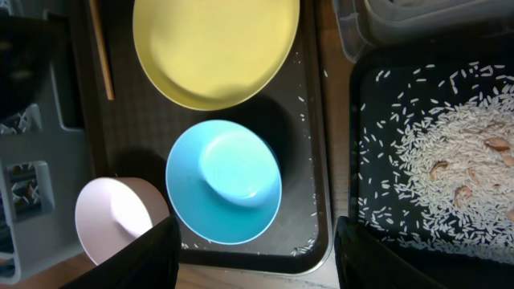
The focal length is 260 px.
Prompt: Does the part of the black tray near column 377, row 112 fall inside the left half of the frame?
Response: no

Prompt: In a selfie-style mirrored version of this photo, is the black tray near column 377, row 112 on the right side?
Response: no

